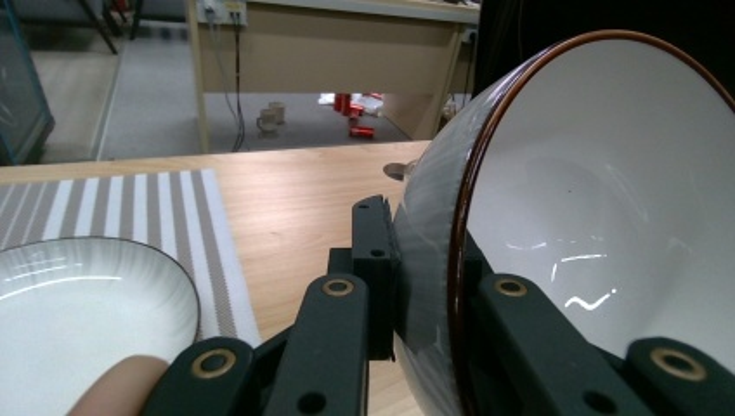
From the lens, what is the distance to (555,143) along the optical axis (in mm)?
116

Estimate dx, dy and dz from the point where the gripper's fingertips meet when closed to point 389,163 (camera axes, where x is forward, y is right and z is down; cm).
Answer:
(41.2, 2.2, -6.7)

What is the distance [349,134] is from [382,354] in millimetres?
2161

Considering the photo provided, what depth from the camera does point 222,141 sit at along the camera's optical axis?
1896 millimetres

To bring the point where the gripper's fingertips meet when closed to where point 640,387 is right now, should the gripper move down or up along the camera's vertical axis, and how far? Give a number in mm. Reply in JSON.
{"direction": "down", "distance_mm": 17}

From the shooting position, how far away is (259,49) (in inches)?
57.69

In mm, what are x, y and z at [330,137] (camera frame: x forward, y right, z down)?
(2123, -198, -390)

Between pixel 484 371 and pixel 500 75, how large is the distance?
62.03 inches

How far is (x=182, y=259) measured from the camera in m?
0.323

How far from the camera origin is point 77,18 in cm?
256.9

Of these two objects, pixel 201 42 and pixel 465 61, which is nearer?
pixel 201 42

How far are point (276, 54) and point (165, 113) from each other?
92.7cm

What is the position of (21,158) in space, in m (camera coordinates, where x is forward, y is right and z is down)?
(1.342, -1.238, -0.174)

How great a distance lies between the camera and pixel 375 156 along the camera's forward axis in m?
0.535

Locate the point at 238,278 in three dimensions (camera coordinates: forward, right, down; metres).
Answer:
(0.315, -0.106, 0.060)

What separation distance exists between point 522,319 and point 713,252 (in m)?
0.087

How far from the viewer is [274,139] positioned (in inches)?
78.60

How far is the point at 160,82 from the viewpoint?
2.411m

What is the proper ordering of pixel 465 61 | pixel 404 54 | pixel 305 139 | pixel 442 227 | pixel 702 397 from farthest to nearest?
pixel 305 139, pixel 465 61, pixel 404 54, pixel 442 227, pixel 702 397

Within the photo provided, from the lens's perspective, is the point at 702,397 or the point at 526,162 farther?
the point at 526,162

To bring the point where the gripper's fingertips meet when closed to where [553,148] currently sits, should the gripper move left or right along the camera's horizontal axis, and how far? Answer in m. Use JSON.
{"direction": "right", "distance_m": 0.048}

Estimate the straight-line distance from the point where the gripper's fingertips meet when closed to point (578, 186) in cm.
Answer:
6.0

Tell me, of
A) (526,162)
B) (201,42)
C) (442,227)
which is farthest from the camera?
(201,42)

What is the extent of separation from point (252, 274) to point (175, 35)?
385.8 centimetres

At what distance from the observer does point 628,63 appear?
9.9cm

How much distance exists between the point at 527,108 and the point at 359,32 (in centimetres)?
165.2

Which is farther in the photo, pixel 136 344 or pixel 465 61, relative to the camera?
pixel 465 61
